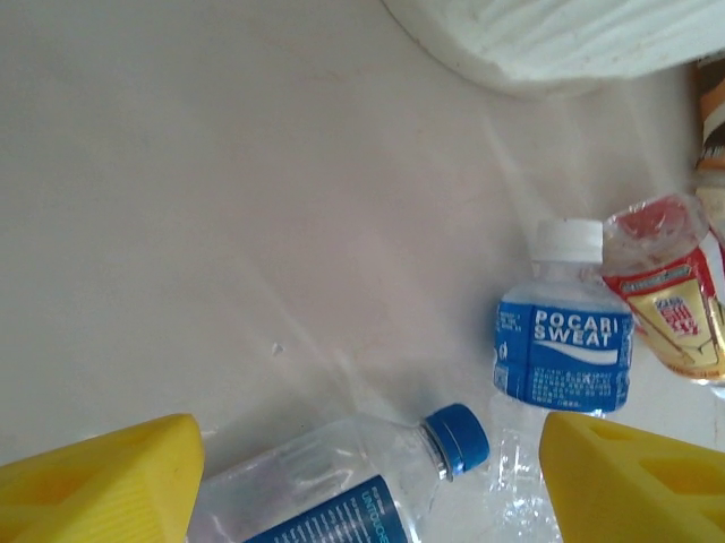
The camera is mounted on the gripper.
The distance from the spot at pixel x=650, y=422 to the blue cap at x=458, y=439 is 17.1 cm.
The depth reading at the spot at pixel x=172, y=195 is 19.7 cm.
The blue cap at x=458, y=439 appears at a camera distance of 20.2 cm.
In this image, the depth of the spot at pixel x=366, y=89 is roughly 22.0 cm.
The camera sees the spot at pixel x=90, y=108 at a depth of 18.6 cm.
